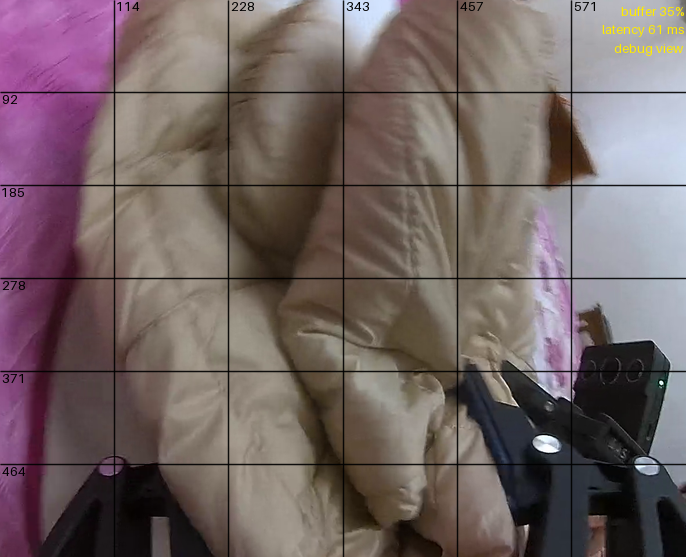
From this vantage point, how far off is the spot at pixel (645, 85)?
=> Around 5.5 feet.
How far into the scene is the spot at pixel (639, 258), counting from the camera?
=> Around 4.9 feet.
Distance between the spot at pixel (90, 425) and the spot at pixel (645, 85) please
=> Around 10.6 feet.
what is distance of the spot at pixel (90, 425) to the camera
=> Around 0.3 feet.
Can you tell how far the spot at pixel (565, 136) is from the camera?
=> Around 6.2 feet.
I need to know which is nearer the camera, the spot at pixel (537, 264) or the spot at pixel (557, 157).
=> The spot at pixel (537, 264).
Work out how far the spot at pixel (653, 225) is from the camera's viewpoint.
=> Around 4.8 feet.
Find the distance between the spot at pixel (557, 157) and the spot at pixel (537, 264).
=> Around 5.8 feet.
